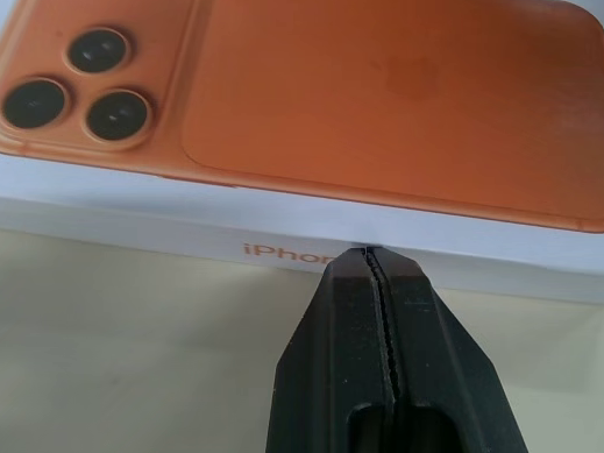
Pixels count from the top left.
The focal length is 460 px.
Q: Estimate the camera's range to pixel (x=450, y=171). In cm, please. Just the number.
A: 10.1
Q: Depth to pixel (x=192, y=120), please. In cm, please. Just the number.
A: 10.3
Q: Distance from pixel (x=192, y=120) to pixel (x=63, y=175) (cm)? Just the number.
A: 2.9
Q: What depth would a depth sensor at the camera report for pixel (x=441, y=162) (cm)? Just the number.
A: 10.1
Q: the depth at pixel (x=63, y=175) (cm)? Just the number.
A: 9.8
